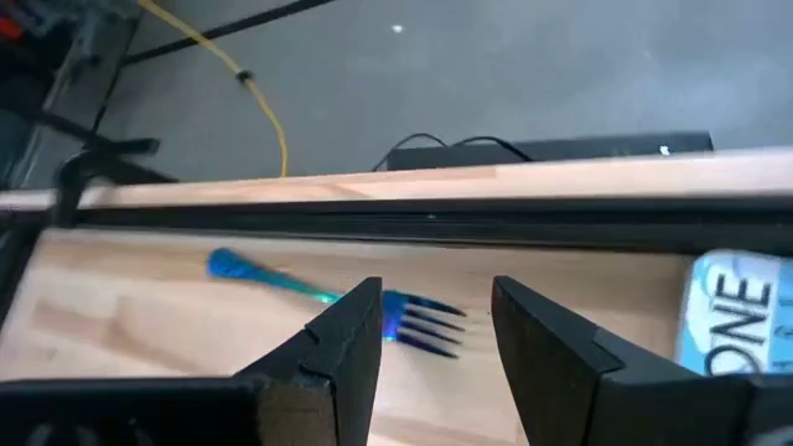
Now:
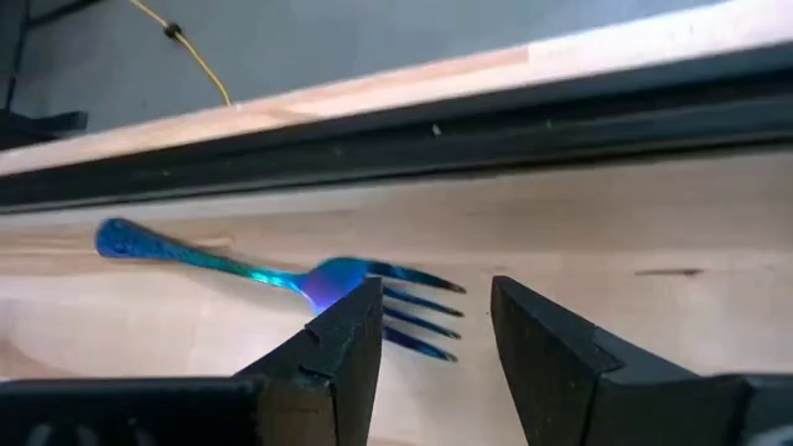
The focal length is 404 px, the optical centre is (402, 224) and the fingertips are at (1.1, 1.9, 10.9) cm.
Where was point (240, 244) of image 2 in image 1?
[309, 274]
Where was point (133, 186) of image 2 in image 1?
[229, 225]
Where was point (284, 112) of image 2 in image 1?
[339, 188]
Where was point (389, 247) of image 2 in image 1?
[410, 284]
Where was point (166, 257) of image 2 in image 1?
[257, 278]
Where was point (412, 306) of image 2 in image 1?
[425, 322]
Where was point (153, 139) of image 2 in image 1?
[247, 195]
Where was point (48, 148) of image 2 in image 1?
[167, 189]
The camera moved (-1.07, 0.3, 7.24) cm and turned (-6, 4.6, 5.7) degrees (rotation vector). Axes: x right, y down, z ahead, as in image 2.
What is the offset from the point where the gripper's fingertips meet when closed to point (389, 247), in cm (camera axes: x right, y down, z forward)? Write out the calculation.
In image 1: (410, 284)
Lens distortion: small
With the camera's turn undone = (410, 284) rotated by (6, -4.6, -5.7) degrees = (381, 242)
Parallax in x = 381 - 389 = -8 px, too small to triangulate
Estimated depth: about 13.7 cm
Right of the camera = (x - centre x) * depth / focal length = (389 - 402) * 13.7 / 404 = -0.4 cm
Down from the camera = (y - centre y) * depth / focal length = (247 - 224) * 13.7 / 404 = 0.8 cm
From the fingertips = (right, down, depth) - fingertips = (-0.4, 0.8, 13.7) - (1.1, 1.9, 10.9) = (-1.5, -1.1, 2.8) cm
Between the fingers? no
